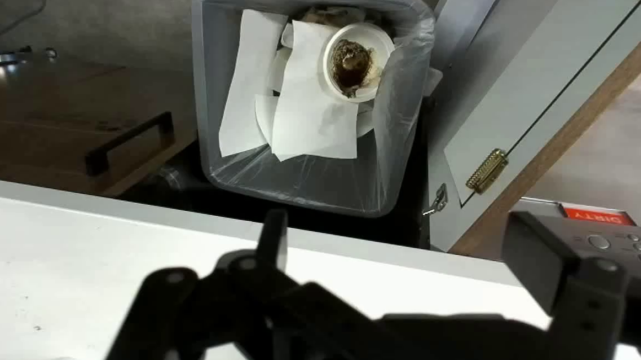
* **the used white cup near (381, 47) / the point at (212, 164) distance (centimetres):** 42.2
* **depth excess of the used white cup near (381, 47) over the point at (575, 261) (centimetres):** 72.0
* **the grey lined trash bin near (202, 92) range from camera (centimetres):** 73.4
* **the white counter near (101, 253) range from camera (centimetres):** 51.6
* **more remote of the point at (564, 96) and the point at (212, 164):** point at (212, 164)
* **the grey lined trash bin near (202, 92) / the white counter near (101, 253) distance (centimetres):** 34.1
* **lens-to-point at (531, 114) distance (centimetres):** 42.7
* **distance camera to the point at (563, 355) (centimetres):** 7.3
